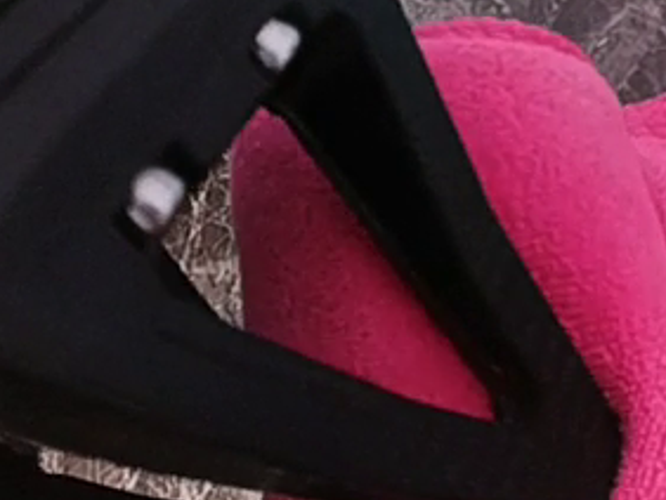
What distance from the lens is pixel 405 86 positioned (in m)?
0.084

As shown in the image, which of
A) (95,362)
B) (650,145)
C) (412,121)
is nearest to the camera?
(95,362)

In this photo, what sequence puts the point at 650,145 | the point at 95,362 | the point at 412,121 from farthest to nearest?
the point at 650,145 → the point at 412,121 → the point at 95,362

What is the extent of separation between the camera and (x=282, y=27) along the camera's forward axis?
7.8 cm

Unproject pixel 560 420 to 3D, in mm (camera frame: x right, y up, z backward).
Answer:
(25, -19, -86)

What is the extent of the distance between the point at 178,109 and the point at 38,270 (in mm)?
20

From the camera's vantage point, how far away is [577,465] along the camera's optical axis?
0.086 meters

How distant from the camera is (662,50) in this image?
14.7 cm

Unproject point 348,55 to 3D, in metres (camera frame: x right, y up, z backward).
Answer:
(0.001, 0.021, -0.084)

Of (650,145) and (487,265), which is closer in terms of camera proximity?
(487,265)

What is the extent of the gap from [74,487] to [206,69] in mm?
79

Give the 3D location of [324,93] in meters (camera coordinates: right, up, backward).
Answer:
(-0.001, 0.017, -0.087)

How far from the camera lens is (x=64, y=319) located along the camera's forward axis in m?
0.056

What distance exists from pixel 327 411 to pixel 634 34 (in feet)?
0.393

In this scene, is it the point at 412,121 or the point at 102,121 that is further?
the point at 412,121

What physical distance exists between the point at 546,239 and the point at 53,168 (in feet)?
0.199

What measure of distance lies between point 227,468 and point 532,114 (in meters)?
0.060

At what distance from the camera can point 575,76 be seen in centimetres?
10.5

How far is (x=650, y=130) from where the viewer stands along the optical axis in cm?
13.4

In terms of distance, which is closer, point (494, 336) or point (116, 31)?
point (116, 31)

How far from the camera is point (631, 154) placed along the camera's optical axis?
0.346 ft

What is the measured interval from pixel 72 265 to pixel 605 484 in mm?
65

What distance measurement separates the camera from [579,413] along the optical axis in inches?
3.44
